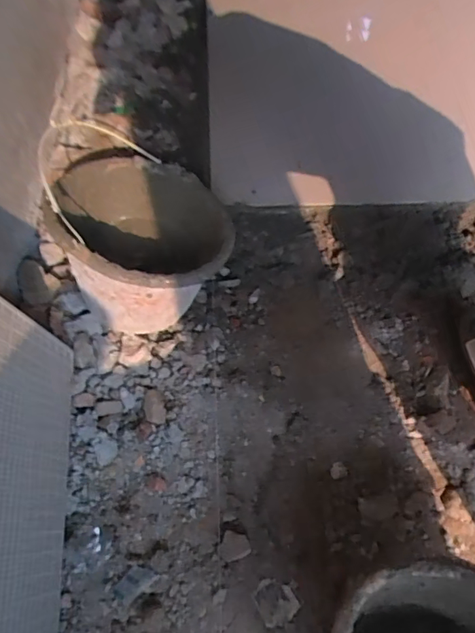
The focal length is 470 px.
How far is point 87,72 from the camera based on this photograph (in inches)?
46.38

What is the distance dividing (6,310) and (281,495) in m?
0.479

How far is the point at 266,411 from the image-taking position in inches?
31.11

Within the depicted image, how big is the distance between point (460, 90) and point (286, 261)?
951 mm

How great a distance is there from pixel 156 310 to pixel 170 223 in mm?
181

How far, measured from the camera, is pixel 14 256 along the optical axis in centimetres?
79.7

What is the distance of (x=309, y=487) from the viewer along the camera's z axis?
2.401 ft

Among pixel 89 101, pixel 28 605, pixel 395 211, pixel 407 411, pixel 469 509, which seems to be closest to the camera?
pixel 28 605

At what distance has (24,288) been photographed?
31.88 inches

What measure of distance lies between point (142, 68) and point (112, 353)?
82.4 centimetres

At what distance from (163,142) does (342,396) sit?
27.15 inches

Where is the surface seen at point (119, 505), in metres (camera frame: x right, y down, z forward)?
(-0.182, 0.292, 0.726)

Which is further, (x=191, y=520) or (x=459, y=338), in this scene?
(x=459, y=338)

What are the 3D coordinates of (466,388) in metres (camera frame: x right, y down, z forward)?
(0.390, 0.122, 0.803)

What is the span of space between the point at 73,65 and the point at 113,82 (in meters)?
0.101

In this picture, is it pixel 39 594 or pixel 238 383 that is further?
pixel 238 383

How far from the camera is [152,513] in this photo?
0.719m

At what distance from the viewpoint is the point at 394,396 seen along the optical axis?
2.662ft

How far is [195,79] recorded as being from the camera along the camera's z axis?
127.1 centimetres

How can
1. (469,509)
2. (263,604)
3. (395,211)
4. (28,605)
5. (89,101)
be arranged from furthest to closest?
(89,101) → (395,211) → (469,509) → (263,604) → (28,605)

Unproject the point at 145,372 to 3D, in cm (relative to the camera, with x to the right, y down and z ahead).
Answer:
(-15.7, 9.6, 80.4)

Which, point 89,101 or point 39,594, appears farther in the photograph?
point 89,101

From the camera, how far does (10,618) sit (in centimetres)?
53.3
